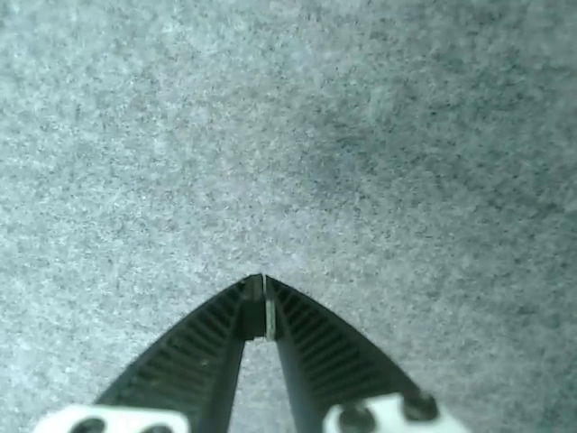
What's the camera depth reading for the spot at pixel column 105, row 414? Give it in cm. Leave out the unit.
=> 7
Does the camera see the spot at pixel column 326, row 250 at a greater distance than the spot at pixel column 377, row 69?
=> yes
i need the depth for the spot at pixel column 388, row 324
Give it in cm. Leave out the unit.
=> 19
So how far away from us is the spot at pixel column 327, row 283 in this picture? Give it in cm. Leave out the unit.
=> 19
